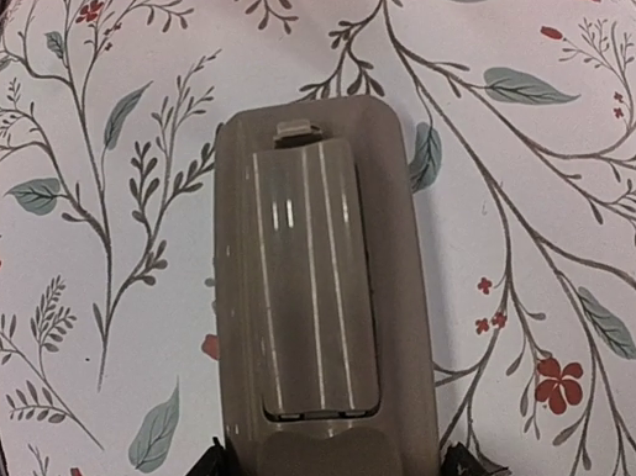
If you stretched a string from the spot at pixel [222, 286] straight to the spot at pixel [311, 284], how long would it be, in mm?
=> It's about 23mm.
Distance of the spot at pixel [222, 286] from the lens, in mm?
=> Looks like 93mm.
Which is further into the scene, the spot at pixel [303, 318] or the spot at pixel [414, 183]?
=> Farther: the spot at pixel [414, 183]
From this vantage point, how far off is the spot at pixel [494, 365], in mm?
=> 97mm from the camera.
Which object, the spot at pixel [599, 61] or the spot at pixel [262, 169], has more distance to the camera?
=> The spot at pixel [599, 61] is the farther one.
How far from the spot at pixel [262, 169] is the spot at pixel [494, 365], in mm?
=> Looks like 74mm.
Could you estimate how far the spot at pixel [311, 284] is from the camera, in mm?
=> Close to 82mm.
